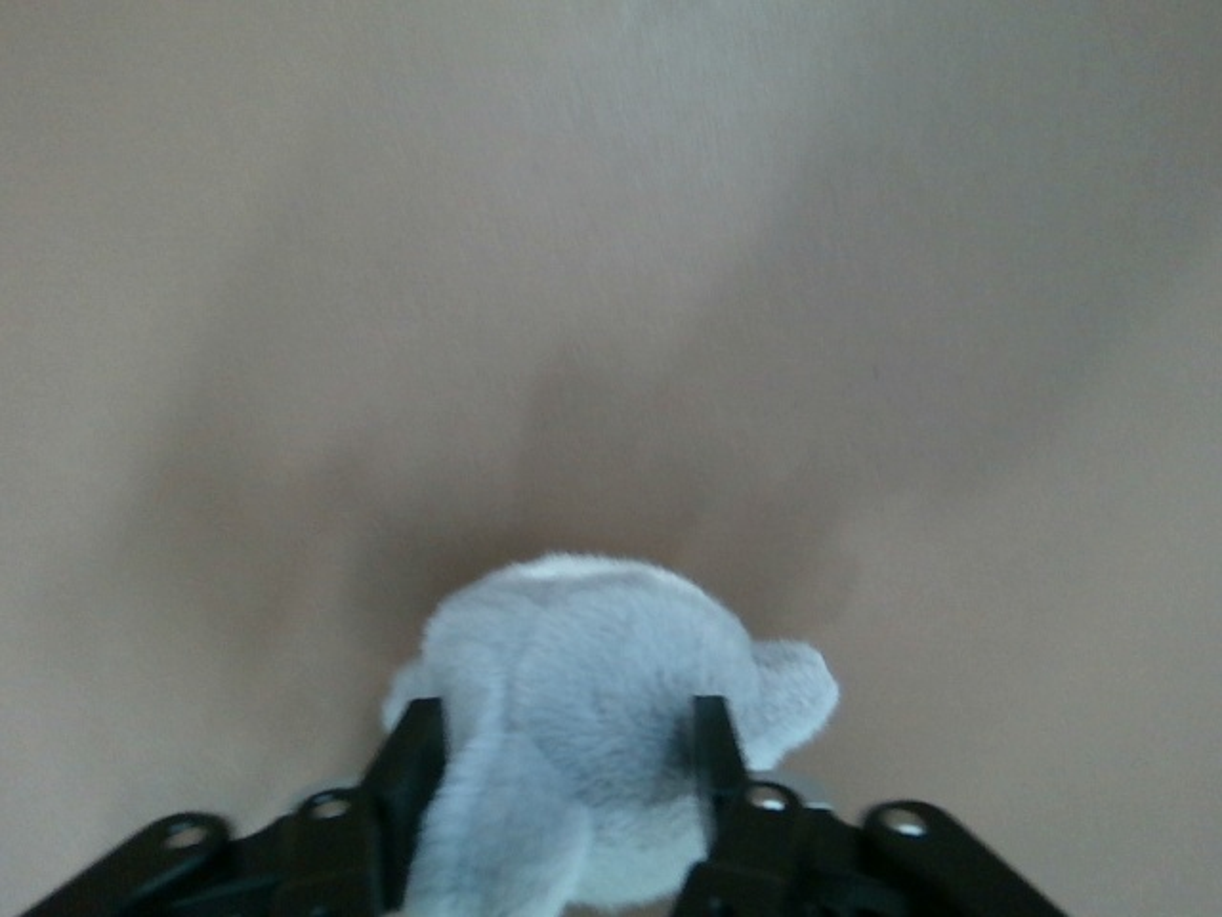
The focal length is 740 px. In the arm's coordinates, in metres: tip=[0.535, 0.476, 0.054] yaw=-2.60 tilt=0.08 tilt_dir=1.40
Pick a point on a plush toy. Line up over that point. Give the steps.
Plush toy: pixel (573, 686)
Spot straight below the gripper: (566, 730)
Offset right in the picture ≈ 0.003 m
Offset up in the picture ≈ 0.015 m
Picture right, in the arm's axes = (cos(yaw), sin(yaw)) = (cos(-2.60), sin(-2.60)) = (-0.857, -0.516)
Picture up, in the arm's axes = (-sin(yaw), cos(yaw)) = (0.516, -0.857)
Move = offset right × picture right + offset up × picture up = 0.003 × (-0.857, -0.516) + 0.015 × (0.516, -0.857) = (0.005, -0.014) m
New position = tip + move = (0.535, 0.476) + (0.005, -0.014) = (0.540, 0.462) m
Distance to move = √(0.005² + (-0.014)²) = 0.015 m
Lined up to begin with (within 0.02 m)? 0.015 < 0.02, so yes
